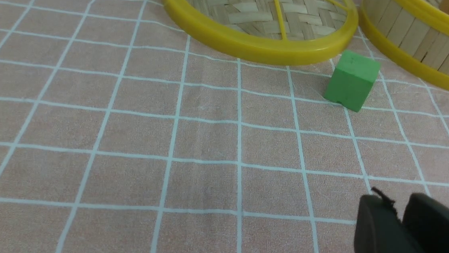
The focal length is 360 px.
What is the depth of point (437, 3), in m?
0.410
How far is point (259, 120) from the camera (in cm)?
26.5
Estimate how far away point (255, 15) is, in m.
0.317
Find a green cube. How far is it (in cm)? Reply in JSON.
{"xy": [351, 81], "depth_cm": 27.9}
